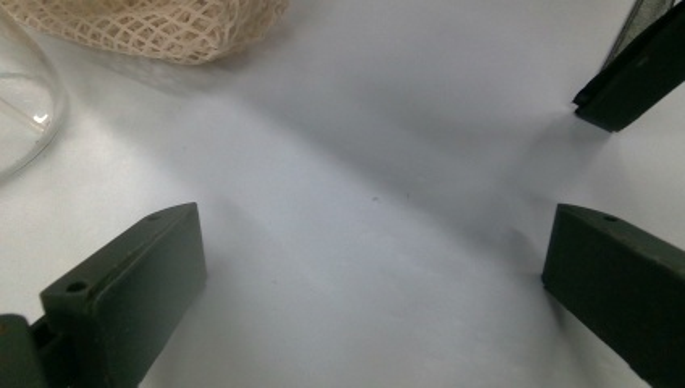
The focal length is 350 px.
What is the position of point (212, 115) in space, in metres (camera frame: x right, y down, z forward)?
(-0.042, -0.026, 0.115)

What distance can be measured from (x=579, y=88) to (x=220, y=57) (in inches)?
4.93

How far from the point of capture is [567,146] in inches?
4.39

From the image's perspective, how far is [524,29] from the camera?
0.136m

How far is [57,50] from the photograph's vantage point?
0.127 m

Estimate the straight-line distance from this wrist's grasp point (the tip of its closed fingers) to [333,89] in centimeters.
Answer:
4.7

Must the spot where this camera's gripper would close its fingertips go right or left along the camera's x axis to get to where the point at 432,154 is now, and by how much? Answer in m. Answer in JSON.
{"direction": "right", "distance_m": 0.019}

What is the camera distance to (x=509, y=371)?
0.083 metres

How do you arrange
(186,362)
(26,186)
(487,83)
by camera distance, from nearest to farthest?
(186,362) < (26,186) < (487,83)

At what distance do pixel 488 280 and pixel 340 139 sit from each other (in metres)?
0.059

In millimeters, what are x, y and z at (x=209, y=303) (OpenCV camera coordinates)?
(-33, 27, 88)

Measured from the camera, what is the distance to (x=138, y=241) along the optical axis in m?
0.063

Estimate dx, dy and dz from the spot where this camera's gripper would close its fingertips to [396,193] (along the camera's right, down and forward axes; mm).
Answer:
(7, -9, -9)

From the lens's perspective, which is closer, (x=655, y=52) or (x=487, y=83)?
(x=655, y=52)

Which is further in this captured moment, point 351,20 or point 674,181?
point 351,20

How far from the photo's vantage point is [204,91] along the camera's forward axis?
11.9 centimetres

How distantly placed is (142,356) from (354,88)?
0.097 meters

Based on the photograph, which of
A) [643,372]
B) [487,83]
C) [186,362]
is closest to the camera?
[643,372]

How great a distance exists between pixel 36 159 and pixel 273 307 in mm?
88

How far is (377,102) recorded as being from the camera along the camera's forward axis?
11.8 centimetres

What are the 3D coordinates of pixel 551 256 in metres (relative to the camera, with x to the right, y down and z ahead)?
(0.048, 0.014, 0.080)

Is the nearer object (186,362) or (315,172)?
(186,362)

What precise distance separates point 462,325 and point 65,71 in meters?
0.152

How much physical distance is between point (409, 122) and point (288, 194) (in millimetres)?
46

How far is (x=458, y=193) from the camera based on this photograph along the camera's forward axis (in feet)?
0.339

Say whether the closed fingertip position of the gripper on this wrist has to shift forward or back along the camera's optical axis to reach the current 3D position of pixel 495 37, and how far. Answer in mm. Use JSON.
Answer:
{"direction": "forward", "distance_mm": 21}

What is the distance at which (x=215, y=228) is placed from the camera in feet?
0.320
